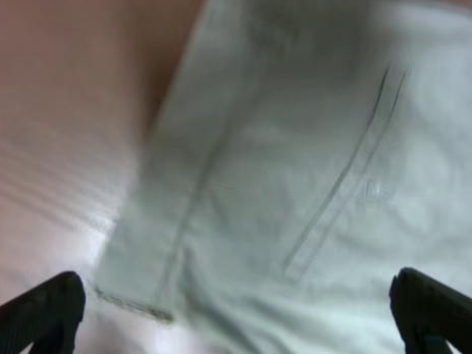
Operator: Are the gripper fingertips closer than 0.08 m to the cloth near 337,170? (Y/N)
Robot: N
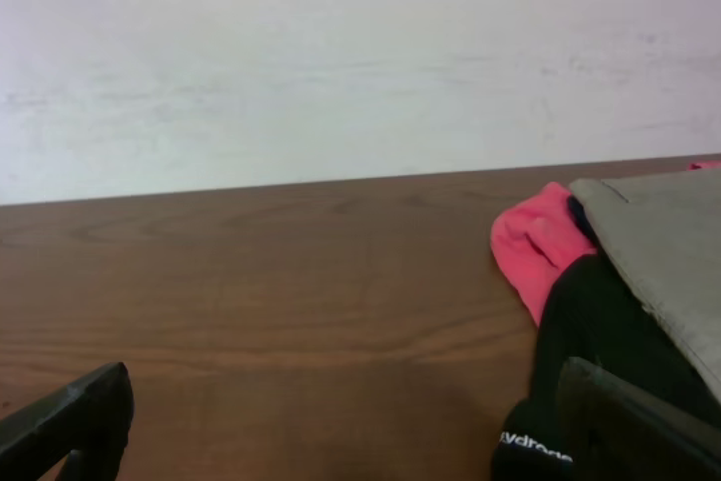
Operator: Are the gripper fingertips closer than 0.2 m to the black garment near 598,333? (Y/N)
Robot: N
